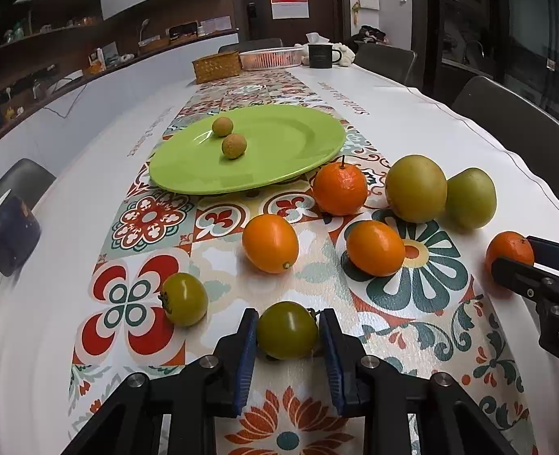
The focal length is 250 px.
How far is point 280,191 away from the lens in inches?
8.39

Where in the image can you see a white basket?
(272, 57)

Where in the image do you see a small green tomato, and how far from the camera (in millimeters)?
[286,328], 100 millimeters

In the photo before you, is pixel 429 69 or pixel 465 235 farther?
pixel 429 69

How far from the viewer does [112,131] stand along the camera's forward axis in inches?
20.54

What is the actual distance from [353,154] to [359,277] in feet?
0.521

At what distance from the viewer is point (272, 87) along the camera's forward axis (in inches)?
20.96

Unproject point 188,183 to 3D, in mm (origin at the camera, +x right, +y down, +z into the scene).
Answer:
(-82, -41, 211)

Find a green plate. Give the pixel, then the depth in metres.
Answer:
[292,140], 0.272 metres

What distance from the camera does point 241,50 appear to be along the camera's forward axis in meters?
1.103

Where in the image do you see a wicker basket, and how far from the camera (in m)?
[216,65], 0.725 m

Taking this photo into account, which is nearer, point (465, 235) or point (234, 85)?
point (465, 235)

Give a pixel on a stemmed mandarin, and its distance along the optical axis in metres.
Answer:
(340,188), 0.164 metres

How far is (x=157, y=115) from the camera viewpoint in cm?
50.1

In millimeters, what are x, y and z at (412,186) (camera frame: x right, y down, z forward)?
(88, -29, 147)

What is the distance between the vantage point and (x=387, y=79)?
2.014 ft

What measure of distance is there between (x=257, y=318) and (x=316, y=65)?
0.912 metres

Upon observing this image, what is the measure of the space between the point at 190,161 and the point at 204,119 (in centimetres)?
10.5

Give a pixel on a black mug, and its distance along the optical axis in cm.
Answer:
(320,55), 72.3 cm

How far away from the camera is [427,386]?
0.188 feet

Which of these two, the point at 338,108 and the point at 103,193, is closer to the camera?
the point at 103,193

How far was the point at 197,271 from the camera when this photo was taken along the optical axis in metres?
0.159

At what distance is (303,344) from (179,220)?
5.93 inches
